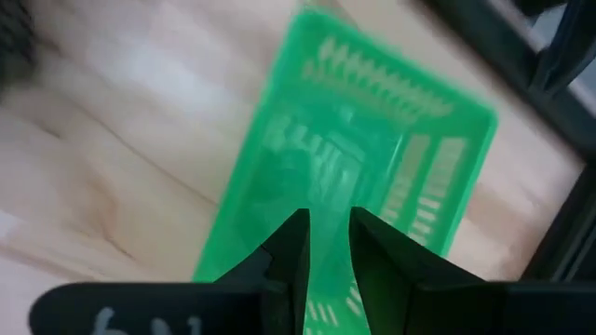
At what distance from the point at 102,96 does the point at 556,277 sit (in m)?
0.34

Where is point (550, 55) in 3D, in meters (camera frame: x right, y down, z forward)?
(0.159, -0.074, 0.192)

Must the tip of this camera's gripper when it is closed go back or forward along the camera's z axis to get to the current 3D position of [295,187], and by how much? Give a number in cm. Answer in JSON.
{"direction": "forward", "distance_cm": 6.9}

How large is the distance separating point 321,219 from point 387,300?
112 millimetres

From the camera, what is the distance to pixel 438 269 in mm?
63

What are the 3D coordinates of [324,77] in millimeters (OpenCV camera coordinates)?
(13, -52, 169)

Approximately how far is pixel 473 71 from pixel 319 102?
0.12 m

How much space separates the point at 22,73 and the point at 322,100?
142 mm

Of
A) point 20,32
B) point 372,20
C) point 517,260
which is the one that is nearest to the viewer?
point 20,32

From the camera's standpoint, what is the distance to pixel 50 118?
140mm

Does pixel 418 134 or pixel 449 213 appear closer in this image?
pixel 449 213

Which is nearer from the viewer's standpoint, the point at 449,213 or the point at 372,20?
the point at 449,213

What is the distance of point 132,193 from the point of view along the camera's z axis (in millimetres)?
154

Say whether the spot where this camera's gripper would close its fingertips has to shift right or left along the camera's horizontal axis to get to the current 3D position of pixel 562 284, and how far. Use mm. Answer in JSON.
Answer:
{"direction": "right", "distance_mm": 21}

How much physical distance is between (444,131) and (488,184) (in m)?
0.09

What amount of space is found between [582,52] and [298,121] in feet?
0.58

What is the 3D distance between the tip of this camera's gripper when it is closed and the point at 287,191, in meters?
0.07

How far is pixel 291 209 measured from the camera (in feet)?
0.59

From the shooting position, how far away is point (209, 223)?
16.8cm

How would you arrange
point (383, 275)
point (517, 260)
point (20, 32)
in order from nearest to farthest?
1. point (383, 275)
2. point (20, 32)
3. point (517, 260)

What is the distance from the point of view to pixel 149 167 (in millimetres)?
155

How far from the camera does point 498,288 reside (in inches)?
1.47

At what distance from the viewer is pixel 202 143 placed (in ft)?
0.53

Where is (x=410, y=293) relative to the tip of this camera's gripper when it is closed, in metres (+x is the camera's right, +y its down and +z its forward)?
(0.012, 0.006, -0.048)

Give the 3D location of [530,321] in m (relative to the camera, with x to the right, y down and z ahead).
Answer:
(0.028, 0.018, 0.036)

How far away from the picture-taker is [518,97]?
0.713 ft

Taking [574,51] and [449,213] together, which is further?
[574,51]
